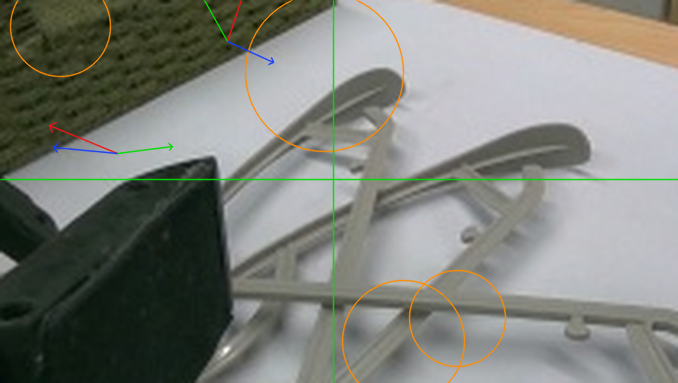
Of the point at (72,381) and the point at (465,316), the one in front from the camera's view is the point at (72,381).
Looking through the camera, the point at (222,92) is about 0.522 m away.
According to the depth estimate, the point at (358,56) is 0.528 m from the camera.
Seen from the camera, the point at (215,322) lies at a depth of 0.096 m.
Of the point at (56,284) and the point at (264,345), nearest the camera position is the point at (56,284).
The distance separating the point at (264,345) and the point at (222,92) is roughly 0.241 m.
